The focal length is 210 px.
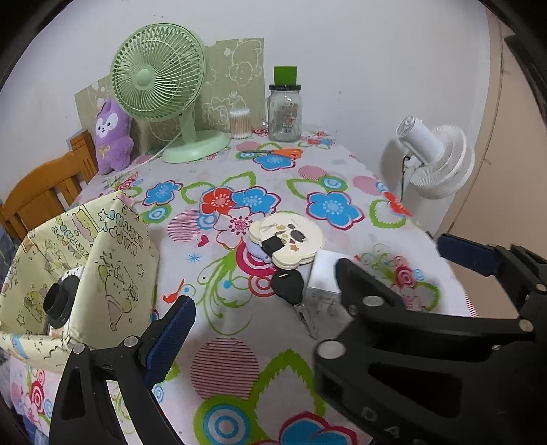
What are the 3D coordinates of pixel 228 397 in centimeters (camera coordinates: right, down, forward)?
(-3.7, 12.3, 12.6)

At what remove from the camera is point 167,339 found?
0.075 meters

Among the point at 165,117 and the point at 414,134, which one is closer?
the point at 165,117

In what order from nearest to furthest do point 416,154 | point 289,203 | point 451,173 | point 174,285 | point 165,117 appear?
point 174,285
point 289,203
point 165,117
point 451,173
point 416,154

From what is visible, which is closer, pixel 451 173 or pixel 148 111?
pixel 148 111

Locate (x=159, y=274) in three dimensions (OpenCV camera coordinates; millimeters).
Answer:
(-130, 39, 208)

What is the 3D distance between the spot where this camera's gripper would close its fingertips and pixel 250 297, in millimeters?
68

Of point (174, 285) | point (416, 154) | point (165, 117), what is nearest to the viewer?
point (174, 285)

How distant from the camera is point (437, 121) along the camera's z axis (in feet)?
1.884

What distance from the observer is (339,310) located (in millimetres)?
179

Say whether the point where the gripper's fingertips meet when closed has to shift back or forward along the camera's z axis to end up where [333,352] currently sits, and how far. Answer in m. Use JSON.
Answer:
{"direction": "back", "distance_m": 0.080}

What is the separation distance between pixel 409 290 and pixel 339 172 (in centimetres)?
24.3

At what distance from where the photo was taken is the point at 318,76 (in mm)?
462

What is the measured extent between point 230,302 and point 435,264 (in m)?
0.245

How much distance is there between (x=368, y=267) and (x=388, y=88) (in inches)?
25.91

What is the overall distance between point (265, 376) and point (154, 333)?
0.344 ft

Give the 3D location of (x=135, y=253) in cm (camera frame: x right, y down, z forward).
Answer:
(-12.9, 1.3, 16.3)

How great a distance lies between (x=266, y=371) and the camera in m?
0.144

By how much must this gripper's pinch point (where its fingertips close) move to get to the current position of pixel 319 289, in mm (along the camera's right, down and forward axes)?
(37, 7, 39)

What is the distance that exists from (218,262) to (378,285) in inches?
6.96

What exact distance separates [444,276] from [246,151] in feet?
1.402

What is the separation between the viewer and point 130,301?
5.29 inches

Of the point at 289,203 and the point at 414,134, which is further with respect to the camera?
the point at 414,134

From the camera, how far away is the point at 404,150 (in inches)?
26.38

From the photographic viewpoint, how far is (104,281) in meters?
0.106

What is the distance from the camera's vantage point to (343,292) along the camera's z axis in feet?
0.292

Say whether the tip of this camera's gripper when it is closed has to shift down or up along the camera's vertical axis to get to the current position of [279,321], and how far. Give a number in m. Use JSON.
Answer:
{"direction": "down", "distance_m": 0.037}
